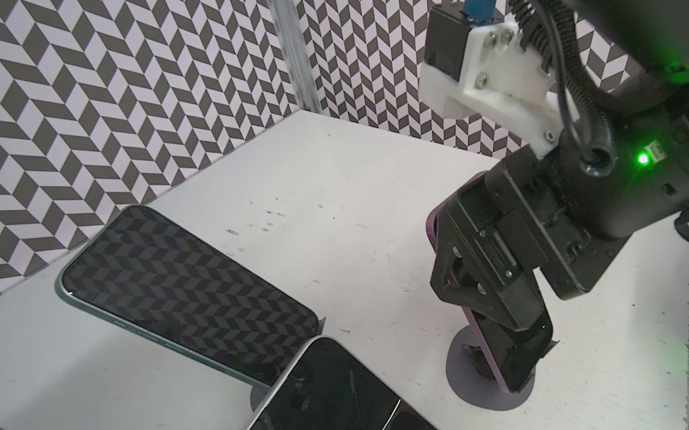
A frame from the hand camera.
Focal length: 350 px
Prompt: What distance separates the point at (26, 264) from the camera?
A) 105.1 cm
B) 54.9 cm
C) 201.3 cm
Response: B

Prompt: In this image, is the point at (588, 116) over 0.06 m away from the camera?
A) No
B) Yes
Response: B

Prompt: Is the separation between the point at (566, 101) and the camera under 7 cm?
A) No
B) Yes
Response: A

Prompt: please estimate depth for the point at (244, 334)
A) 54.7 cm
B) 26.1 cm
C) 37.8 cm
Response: B

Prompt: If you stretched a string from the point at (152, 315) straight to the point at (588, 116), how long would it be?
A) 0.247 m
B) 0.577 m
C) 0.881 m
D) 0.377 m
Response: A

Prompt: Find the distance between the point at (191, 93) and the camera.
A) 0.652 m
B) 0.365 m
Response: A

